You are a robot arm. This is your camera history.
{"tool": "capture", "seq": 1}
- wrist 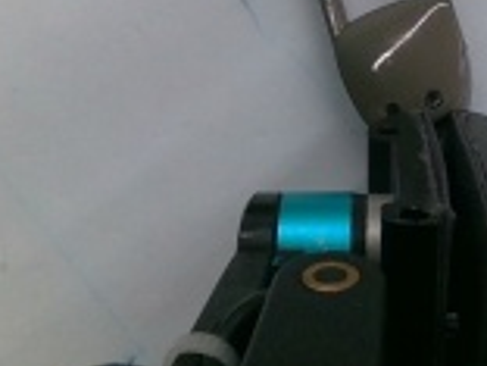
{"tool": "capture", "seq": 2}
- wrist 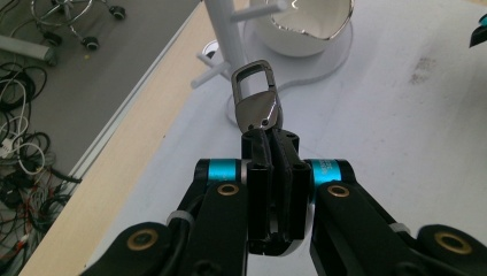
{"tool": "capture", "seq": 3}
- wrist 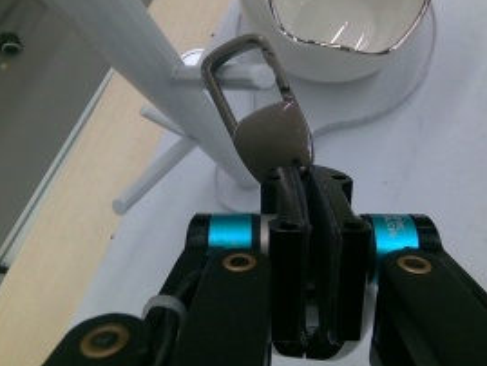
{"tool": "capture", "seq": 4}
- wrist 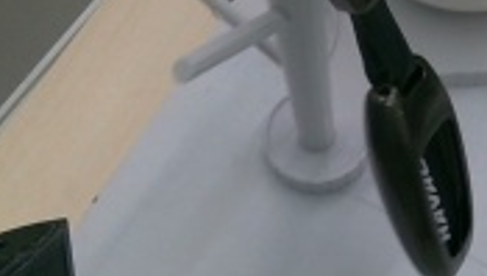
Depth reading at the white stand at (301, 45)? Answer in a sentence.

I'd estimate 23.1 centimeters.

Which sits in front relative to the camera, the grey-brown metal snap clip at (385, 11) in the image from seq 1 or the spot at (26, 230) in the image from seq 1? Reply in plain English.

The grey-brown metal snap clip at (385, 11) in the image from seq 1, it seems.

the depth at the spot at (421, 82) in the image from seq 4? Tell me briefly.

Close to 18.6 centimeters.

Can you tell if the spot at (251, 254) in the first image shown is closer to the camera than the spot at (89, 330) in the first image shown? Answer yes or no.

yes

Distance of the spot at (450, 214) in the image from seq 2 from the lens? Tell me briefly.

Close to 29.7 centimeters.

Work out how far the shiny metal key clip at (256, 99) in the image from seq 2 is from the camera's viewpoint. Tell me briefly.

Roughly 16.2 centimeters from the viewpoint.

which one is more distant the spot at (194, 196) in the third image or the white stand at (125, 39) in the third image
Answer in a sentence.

The farther one is the spot at (194, 196) in the third image.

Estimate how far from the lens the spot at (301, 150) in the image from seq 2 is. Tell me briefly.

33.9 centimeters, roughly.

